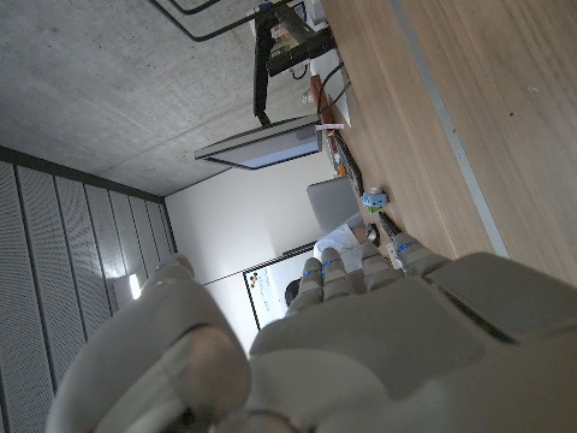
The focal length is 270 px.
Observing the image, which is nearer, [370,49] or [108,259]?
[370,49]

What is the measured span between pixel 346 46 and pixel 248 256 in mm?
2022

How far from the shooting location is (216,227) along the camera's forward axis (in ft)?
8.113

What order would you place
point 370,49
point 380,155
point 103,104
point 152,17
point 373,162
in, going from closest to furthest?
point 370,49 < point 380,155 < point 373,162 < point 152,17 < point 103,104

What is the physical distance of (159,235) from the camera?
234.3 centimetres

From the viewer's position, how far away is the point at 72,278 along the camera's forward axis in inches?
56.13

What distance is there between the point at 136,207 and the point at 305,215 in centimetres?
143.9

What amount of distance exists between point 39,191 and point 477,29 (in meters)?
1.943

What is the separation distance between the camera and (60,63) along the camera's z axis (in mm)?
1061

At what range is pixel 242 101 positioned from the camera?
1707mm

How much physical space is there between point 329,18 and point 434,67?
408mm

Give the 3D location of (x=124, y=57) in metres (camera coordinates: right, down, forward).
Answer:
(-0.709, -0.627, 1.144)

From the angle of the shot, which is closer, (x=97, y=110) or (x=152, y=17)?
(x=152, y=17)

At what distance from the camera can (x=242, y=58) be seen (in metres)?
1.382

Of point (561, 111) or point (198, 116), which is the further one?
point (198, 116)

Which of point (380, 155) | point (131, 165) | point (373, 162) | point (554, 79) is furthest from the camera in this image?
point (131, 165)

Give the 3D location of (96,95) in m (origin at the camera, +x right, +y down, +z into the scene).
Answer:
(-0.927, -0.533, 1.267)

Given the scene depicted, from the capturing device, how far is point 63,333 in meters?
1.268

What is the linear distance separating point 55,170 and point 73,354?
3.285 ft

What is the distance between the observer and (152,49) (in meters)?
1.162

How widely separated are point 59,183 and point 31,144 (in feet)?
0.786

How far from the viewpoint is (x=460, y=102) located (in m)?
0.256

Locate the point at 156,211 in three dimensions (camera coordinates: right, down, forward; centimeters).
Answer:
(-123.7, -4.3, 243.8)
